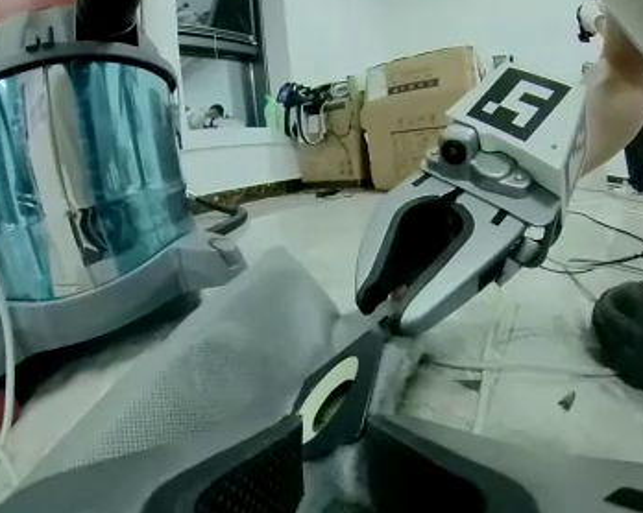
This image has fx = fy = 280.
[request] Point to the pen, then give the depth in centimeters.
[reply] not visible
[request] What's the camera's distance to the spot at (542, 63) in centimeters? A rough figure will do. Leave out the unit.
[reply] 171
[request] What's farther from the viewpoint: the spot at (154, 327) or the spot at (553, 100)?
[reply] spot at (154, 327)
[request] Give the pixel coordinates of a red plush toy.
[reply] not in view
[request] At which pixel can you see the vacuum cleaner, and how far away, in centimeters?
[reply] (80, 179), 22 centimeters
